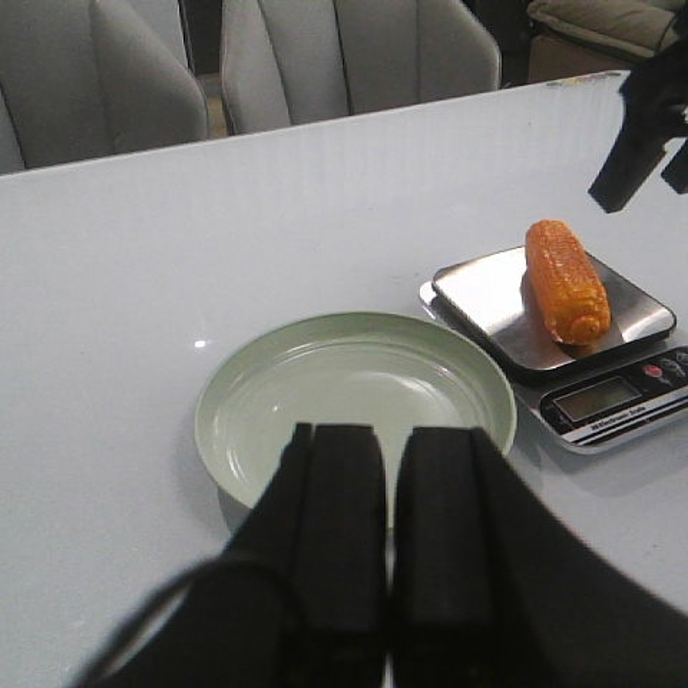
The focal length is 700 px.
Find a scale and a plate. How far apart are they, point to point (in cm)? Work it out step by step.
Scale: pixel (598, 394), depth ≈ 45.0 cm
Plate: pixel (394, 373), depth ≈ 49.1 cm
Difference in the image plane ≈ 13.0 cm
Depth difference = 49.1 - 45.0 = 4.1 cm
Straight-line distance = √(difference in the image plane² + depth difference²) = √(13.0² + 4.1²) = 13.6 cm
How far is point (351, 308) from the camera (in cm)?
57.1
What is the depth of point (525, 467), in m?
0.429
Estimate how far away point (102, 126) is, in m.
1.036
